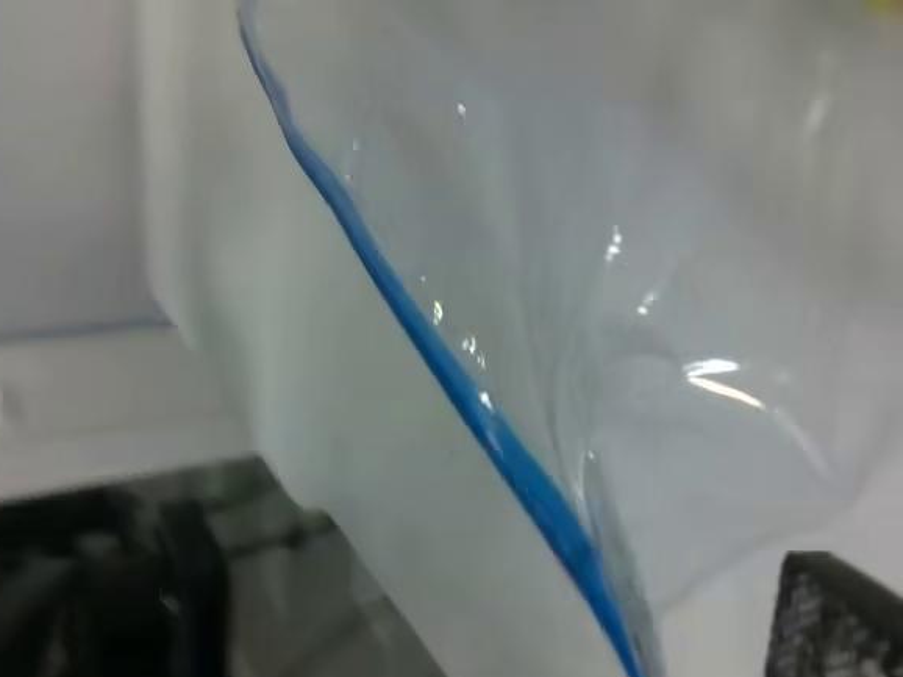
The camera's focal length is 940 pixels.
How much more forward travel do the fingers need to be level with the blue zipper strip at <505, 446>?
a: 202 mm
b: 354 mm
a
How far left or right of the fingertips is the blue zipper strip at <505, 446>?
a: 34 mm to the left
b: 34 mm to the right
b
